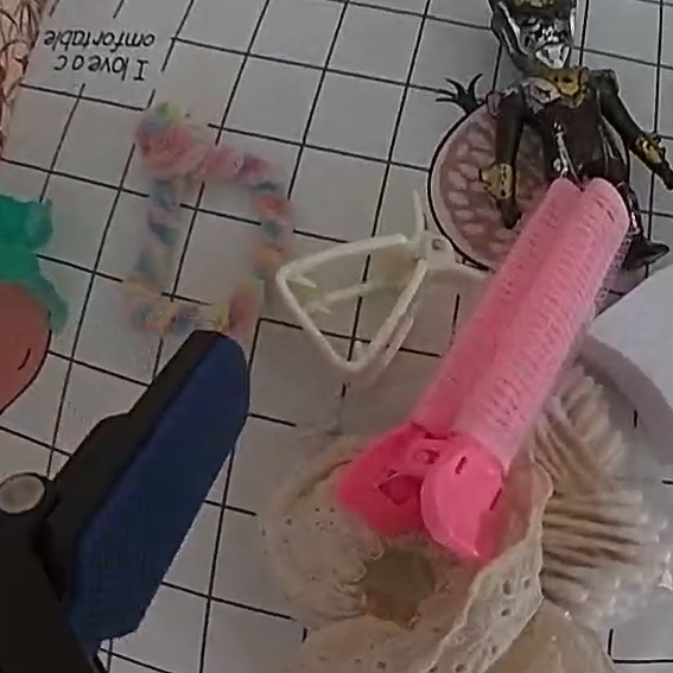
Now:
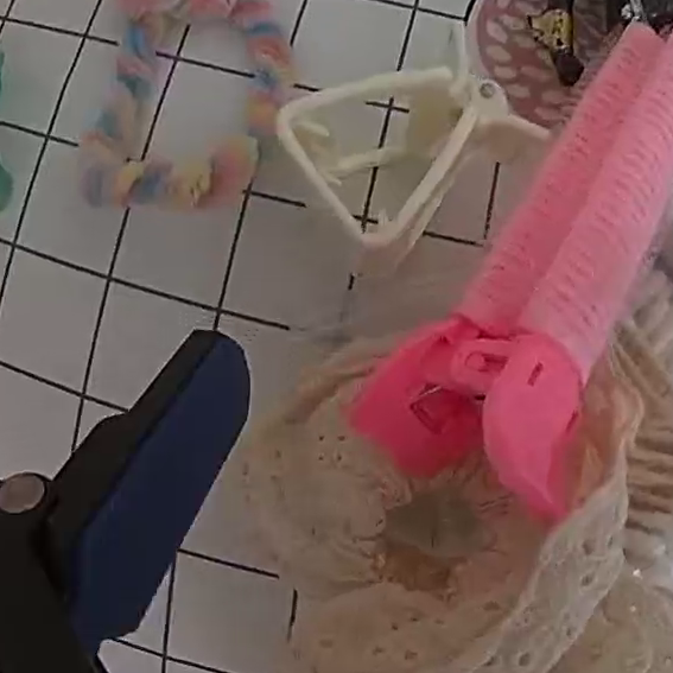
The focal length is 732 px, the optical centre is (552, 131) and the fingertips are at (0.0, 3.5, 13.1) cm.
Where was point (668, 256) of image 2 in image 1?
[596, 365]
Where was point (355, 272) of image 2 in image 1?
[346, 383]
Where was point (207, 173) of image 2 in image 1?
[226, 312]
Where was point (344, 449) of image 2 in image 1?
[334, 517]
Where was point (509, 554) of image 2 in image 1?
[454, 593]
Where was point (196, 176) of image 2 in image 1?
[218, 315]
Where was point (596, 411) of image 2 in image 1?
[520, 489]
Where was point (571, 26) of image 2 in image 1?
[514, 176]
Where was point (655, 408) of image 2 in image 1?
[584, 486]
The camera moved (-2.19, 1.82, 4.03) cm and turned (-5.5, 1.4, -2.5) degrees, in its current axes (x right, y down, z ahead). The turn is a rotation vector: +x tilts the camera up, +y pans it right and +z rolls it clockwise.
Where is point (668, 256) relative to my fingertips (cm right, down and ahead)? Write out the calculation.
Match in image 1: (596, 365)
Lens distortion: small
With the camera's turn undone = (596, 365) rotated by (5.5, -1.4, 2.5) degrees = (569, 291)
Parallax in x = 569 - 668 = -99 px
Pixels from centre = 569 - 552 = 17 px
Depth = (focal length * move right - pixels from centre * move ahead) / parallax = (732 * (-2.19) - 17 * 4.03) / (-99) = (-1603.08 - 68.51) / (-99) = -1671.59 / (-99) = 16.9 cm
Right of the camera = (x - centre x) * depth / focal length = (668 - 552) * 16.9 / 732 = 2.7 cm
Down from the camera = (y - centre y) * depth / focal length = (256 - 131) * 16.9 / 732 = 2.9 cm
From the fingertips = (right, down, depth) - fingertips = (2.7, 2.9, 16.9) - (0.0, 3.5, 13.1) = (2.7, -0.6, 3.8) cm
Between the fingers? no
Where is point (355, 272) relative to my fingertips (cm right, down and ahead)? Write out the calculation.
Match in image 1: (346, 383)
Lens distortion: too large to triangulate
Depth: about 16.4 cm
Right of the camera: about -4.6 cm
Down from the camera: about 3.3 cm
From the fingertips = (right, down, depth) - fingertips = (-4.6, 3.3, 16.4) - (0.0, 3.5, 13.1) = (-4.6, -0.2, 3.3) cm
Between the fingers? no
